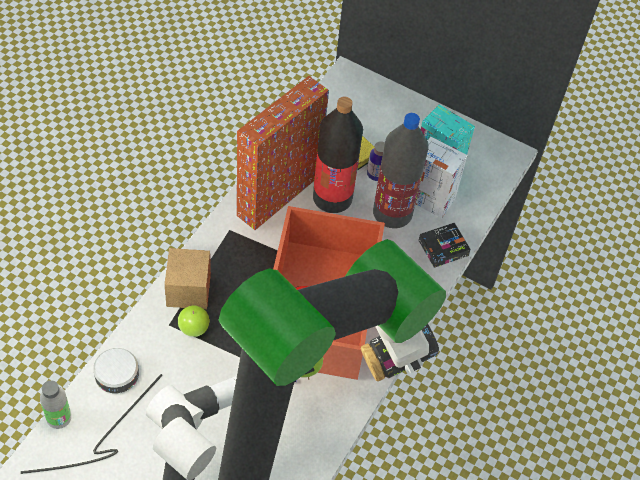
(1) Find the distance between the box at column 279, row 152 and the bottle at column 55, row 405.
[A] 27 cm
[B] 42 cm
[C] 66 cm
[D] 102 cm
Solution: C
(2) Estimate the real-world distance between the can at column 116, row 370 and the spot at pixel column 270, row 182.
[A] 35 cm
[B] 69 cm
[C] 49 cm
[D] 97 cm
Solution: C
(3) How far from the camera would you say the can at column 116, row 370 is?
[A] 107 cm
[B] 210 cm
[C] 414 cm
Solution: B
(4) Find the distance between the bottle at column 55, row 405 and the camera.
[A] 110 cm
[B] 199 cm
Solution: B
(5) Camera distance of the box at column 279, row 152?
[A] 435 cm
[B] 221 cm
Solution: B
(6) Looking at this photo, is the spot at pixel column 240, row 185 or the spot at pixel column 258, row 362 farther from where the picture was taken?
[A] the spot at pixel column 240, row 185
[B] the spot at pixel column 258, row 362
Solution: A
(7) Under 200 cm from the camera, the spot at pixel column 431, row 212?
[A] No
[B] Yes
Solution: A
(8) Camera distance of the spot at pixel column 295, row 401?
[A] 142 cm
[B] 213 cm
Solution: B
